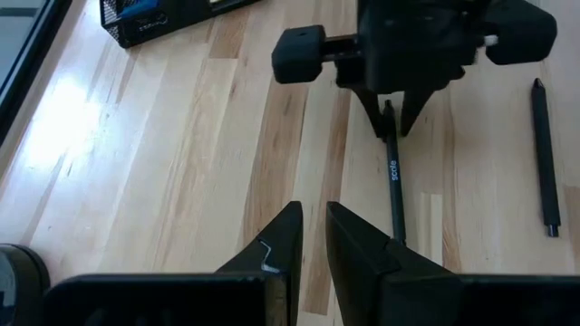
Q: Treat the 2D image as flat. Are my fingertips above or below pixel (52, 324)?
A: above
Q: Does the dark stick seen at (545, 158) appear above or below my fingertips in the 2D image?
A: above
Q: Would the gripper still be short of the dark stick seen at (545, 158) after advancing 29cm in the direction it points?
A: no
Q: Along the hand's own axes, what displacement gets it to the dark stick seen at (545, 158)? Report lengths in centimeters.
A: right 20.5cm, down 2.3cm, forward 13.9cm
